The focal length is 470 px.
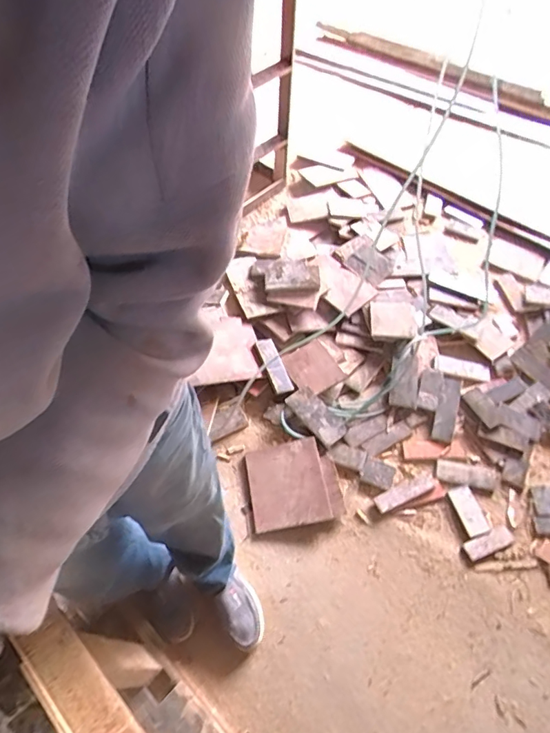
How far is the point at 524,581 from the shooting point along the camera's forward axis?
117.9cm

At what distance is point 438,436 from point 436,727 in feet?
2.314

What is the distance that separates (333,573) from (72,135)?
49.08 inches

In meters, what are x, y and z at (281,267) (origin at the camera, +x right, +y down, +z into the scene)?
(0.023, -0.344, 1.630)

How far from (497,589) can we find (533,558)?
129 millimetres

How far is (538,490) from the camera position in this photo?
1282 mm

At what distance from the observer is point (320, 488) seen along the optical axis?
1.299 m

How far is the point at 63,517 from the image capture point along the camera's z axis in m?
0.274

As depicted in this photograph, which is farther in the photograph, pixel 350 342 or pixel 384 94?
pixel 384 94

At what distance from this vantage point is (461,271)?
1.572 metres

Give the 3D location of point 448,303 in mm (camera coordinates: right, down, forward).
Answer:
(595, -217, 1610)

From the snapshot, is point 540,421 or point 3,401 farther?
point 540,421

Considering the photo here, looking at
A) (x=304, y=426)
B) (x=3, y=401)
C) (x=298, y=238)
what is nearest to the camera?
(x=3, y=401)

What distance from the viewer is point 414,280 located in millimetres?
1593

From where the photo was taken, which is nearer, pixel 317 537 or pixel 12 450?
pixel 12 450

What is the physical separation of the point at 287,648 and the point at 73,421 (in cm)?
107.4

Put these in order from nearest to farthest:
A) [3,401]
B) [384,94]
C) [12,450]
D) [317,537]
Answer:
[3,401], [12,450], [317,537], [384,94]

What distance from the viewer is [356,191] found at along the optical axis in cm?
188.9

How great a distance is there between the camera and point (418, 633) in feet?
3.708

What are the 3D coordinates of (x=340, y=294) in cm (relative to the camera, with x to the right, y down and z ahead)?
(22.3, -24.6, 160.2)

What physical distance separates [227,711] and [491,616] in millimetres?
662

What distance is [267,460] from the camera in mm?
1368

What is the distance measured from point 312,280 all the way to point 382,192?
1.690ft
